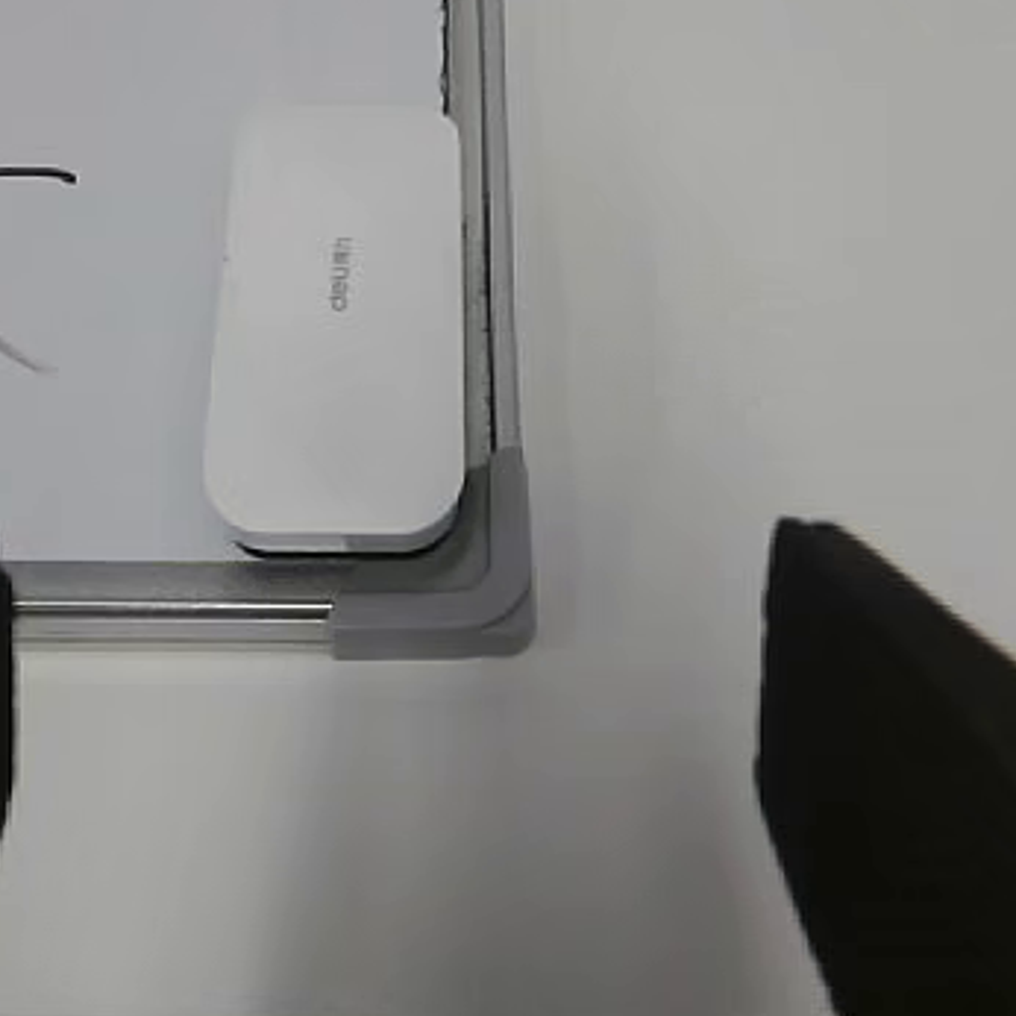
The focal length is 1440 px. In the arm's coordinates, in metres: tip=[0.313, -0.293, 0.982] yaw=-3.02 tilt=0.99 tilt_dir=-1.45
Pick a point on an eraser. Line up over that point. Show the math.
Eraser: pixel (336, 327)
Spot straight below the gripper: (372, 990)
Offset right in the picture ≈ -0.006 m
Offset up in the picture ≈ 0.146 m
Picture right, in the arm's axes = (cos(yaw), sin(yaw)) = (cos(-3.02), sin(-3.02)) = (-0.993, -0.121)
Picture up, in the arm's axes = (-sin(yaw), cos(yaw)) = (0.121, -0.993)
Move = offset right · picture right + offset up · picture up = -0.006 · (-0.993, -0.121) + 0.146 · (0.121, -0.993) = (0.024, -0.144) m
Goal = tip + move = (0.313, -0.293) + (0.024, -0.144) = (0.337, -0.437) m
Distance to move = √(0.024² + (-0.144)²) = 0.146 m
Already lined up (within 0.02 m)? 0.146 ≥ 0.02, so no
